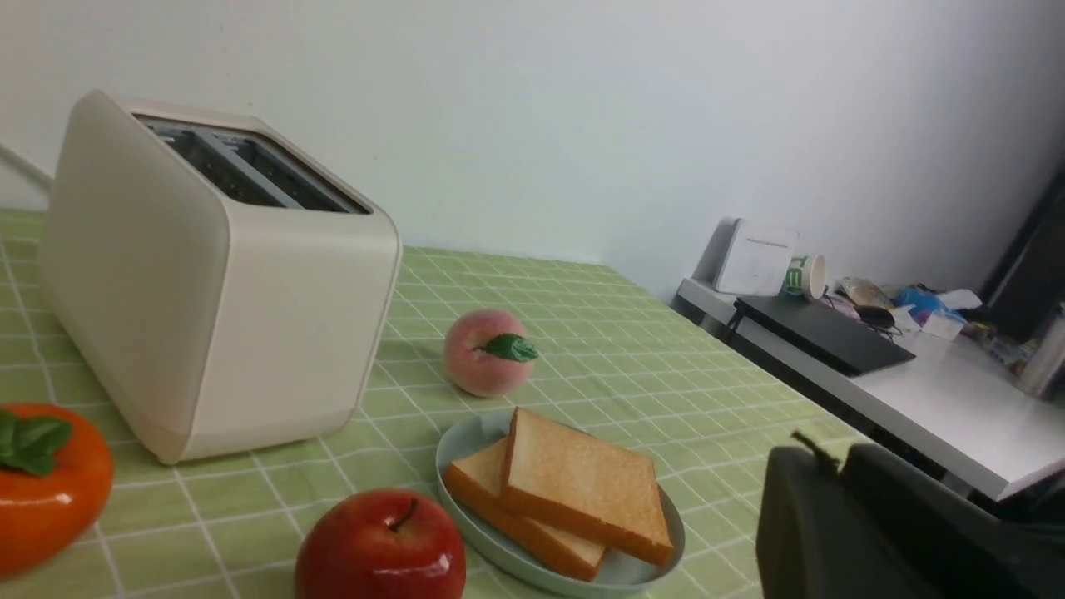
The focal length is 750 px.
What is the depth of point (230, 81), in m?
0.724
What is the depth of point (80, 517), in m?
0.337
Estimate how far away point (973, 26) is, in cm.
164.0
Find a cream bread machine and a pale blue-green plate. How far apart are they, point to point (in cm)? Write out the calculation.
Cream bread machine: pixel (209, 292), depth ≈ 38.1 cm
Pale blue-green plate: pixel (462, 437), depth ≈ 55.6 cm
Difference across the image ≈ 15.1 cm
Depth difference = 55.6 - 38.1 = 17.5 cm
Straight-line distance = √(difference across the image² + depth difference²) = √(15.1² + 17.5²) = 23.1 cm
